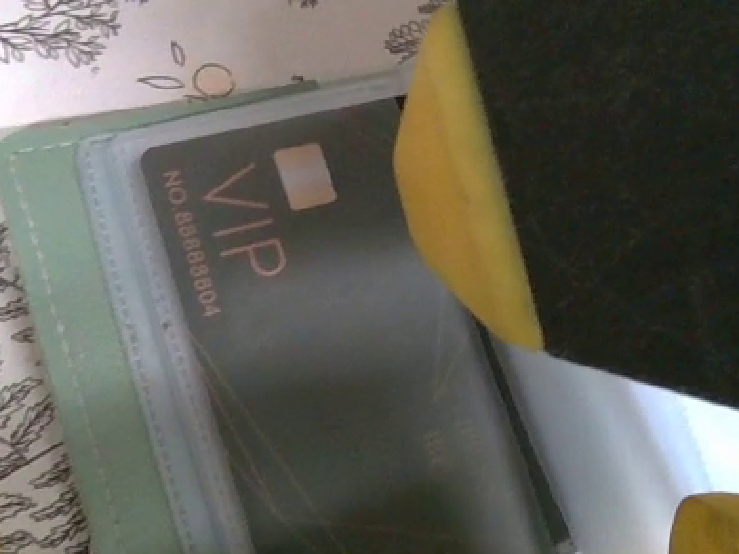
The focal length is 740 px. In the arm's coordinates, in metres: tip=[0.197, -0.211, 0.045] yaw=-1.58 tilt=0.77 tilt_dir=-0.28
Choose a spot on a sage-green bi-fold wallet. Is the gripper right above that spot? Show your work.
Sage-green bi-fold wallet: pixel (332, 484)
Spot straight below the gripper: (320, 514)
Offset right in the picture ≈ 0.002 m
Offset up in the picture ≈ 0.004 m
Picture right, in the arm's axes = (cos(yaw), sin(yaw)) = (cos(-1.58), sin(-1.58)) = (-0.009, -1.000)
Picture up, in the arm's axes = (-sin(yaw), cos(yaw)) = (1.000, -0.009)
Move = offset right × picture right + offset up × picture up = 0.002 × (-0.009, -1.000) + 0.004 × (1.000, -0.009) = (0.004, -0.002) m
Target = tip + move = (0.197, -0.211) + (0.004, -0.002) = (0.201, -0.213) m
Length of the move = √(0.004² + (-0.002)²) = 0.004 m
Lined up (within 0.02 m)? 0.004 < 0.02, so yes
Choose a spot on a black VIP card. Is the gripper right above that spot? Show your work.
Black VIP card: pixel (391, 509)
Spot straight below the gripper: (320, 514)
Offset right in the picture ≈ 0.011 m
Offset up in the picture ≈ 0.000 m
Picture right, in the arm's axes = (cos(yaw), sin(yaw)) = (cos(-1.58), sin(-1.58)) = (-0.009, -1.000)
Picture up, in the arm's axes = (-sin(yaw), cos(yaw)) = (1.000, -0.009)
Move = offset right × picture right + offset up × picture up = 0.011 × (-0.009, -1.000) + 0.000 × (1.000, -0.009) = (0.000, -0.011) m
Target = tip + move = (0.197, -0.211) + (0.000, -0.011) = (0.197, -0.222) m
Length of the move = √(0.000² + (-0.011)²) = 0.011 m
Lined up (within 0.02 m)? 0.011 < 0.02, so yes
